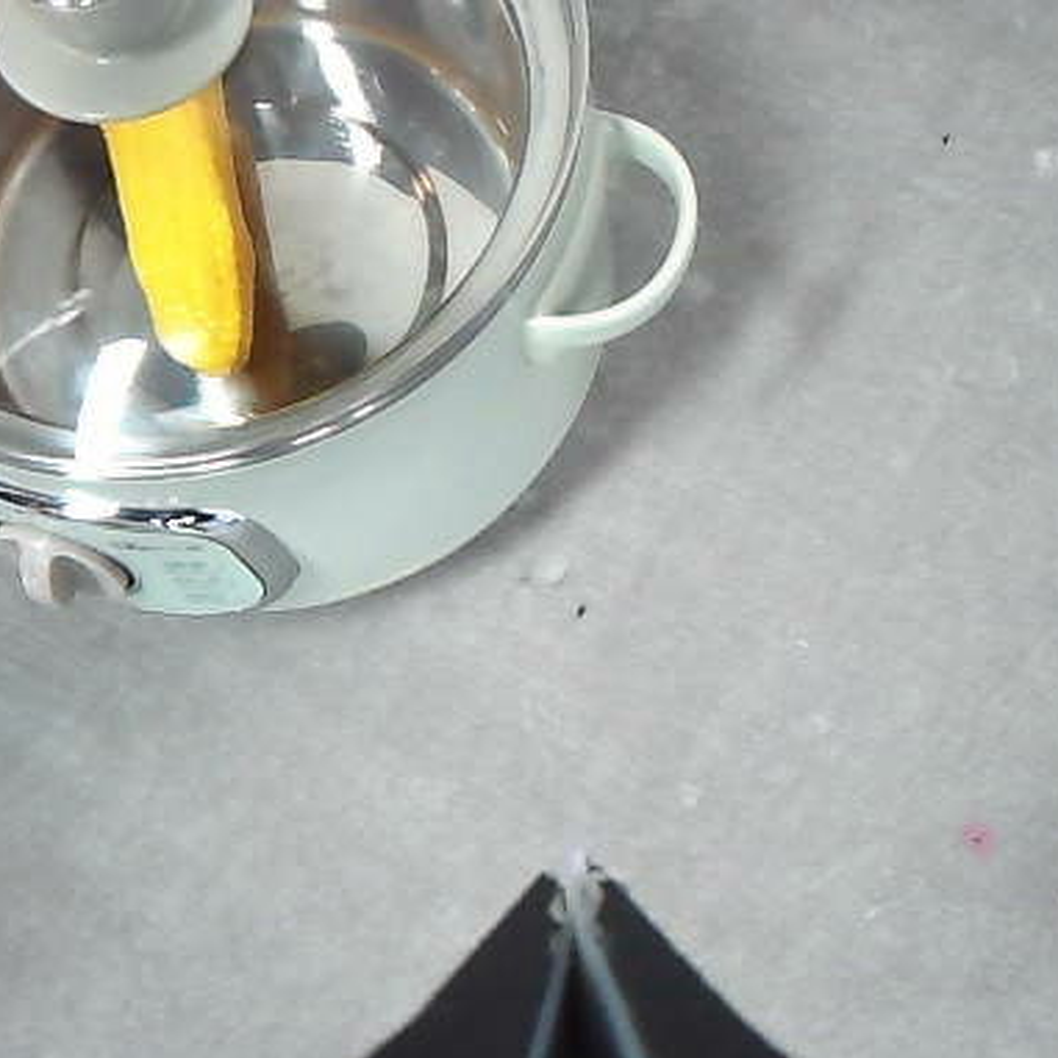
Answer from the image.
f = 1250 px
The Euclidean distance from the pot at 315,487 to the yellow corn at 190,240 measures 8.2 cm.
